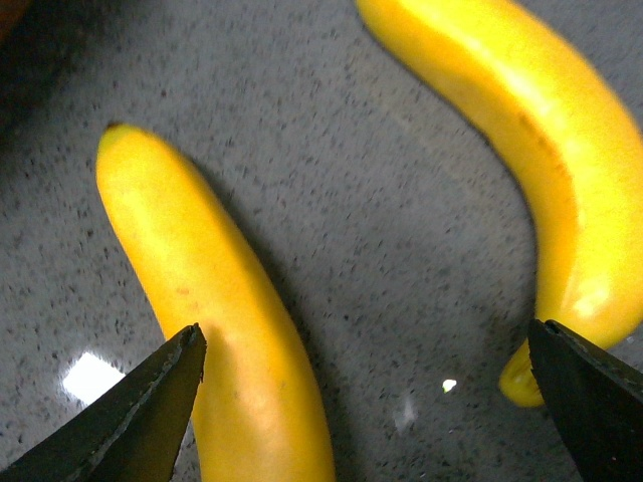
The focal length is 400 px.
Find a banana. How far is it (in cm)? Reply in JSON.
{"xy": [257, 416], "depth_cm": 11.1}
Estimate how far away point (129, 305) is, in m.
0.15
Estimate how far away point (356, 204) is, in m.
0.17
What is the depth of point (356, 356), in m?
0.15
